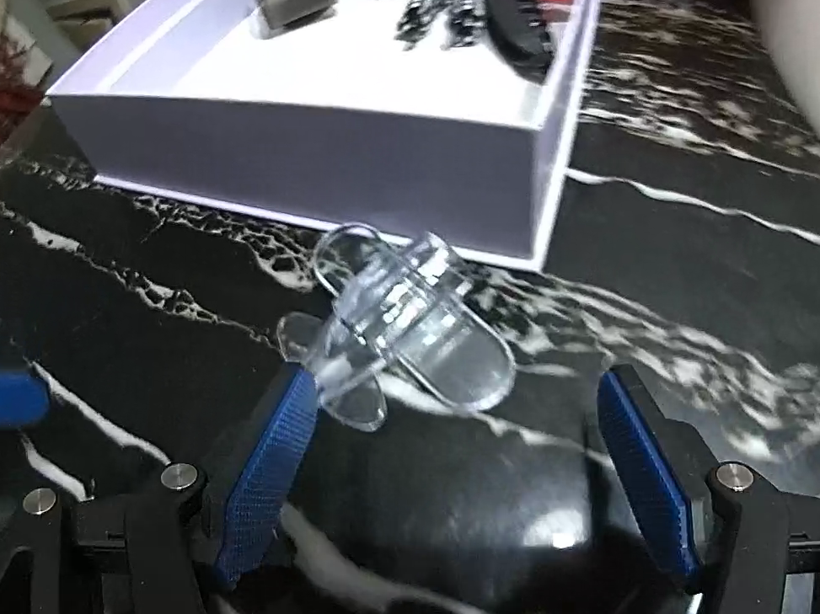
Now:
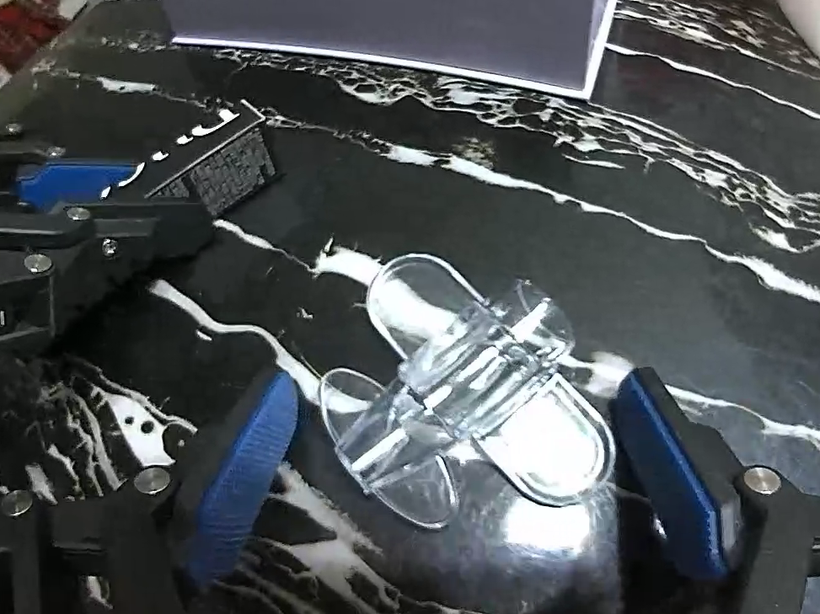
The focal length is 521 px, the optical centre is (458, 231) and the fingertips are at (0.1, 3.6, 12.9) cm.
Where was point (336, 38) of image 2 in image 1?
[252, 194]
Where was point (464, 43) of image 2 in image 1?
[388, 209]
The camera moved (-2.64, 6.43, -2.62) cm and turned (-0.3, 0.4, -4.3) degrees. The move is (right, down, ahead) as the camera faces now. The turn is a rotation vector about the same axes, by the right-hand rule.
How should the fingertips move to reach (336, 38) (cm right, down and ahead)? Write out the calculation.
In image 1: (252, 194)
Lens distortion: too large to triangulate
Depth ~ 21.4 cm
Right of the camera ~ -5.4 cm
Down from the camera ~ -8.5 cm
Offset = (right, down, depth) - fingertips = (-5.4, -8.5, 21.4) - (0.1, 3.6, 12.9) = (-5.5, -12.1, 8.5) cm
If I closed now, would that point be between the fingertips? no
